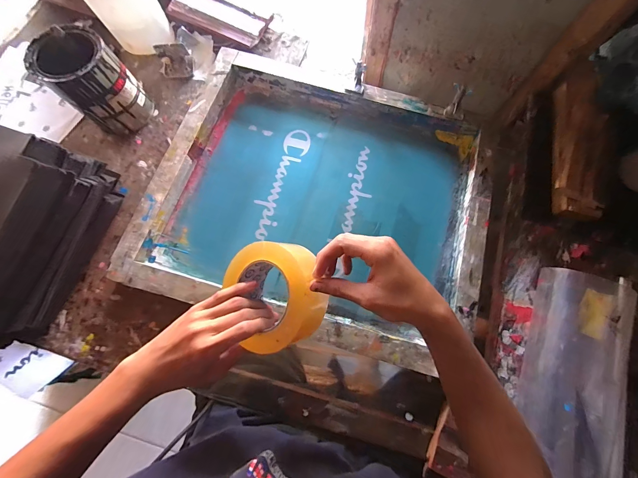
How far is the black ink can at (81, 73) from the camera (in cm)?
52.4
